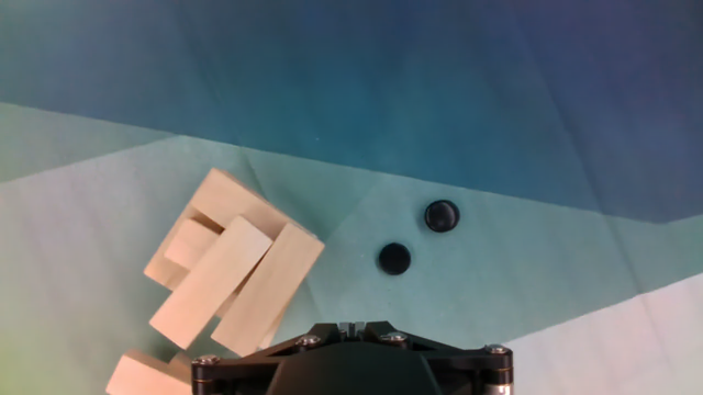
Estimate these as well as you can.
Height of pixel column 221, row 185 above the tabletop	44mm.
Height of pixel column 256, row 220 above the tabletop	45mm.
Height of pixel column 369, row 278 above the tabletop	0mm.
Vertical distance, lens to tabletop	337mm.
